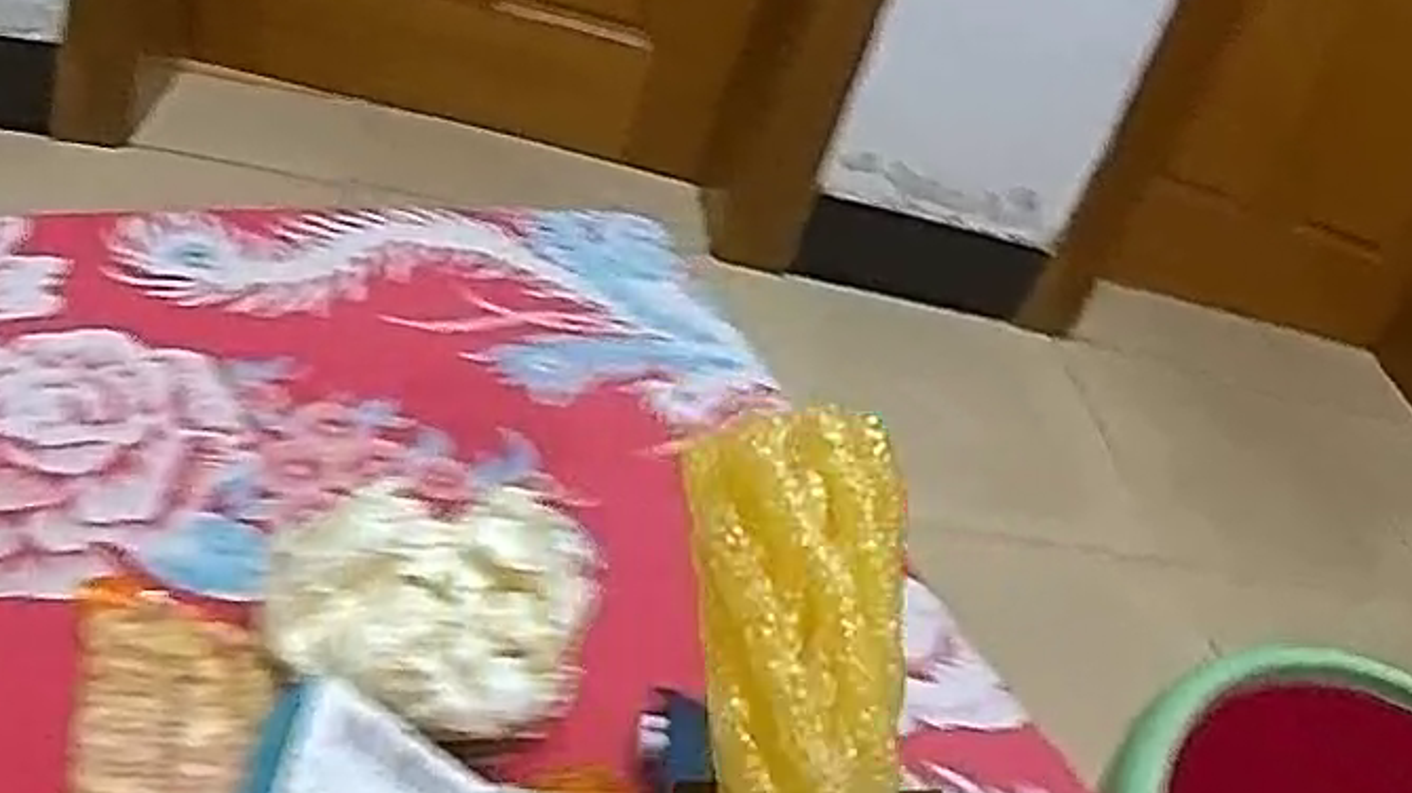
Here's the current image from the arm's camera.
> A point one quarter of the way from the snack wrapper toward the crumpled paper wad lies on which side of the snack wrapper, left or right?
right
> Sweeping your gaze down the frame from its upper edge, which would you notice first, the snack wrapper or the crumpled paper wad?
the crumpled paper wad
> Suppose a detector swapped the horizontal pixel positions of the snack wrapper and the crumpled paper wad, with x growing rightward. Would the x-value it gives the snack wrapper be too large or too small?
too large
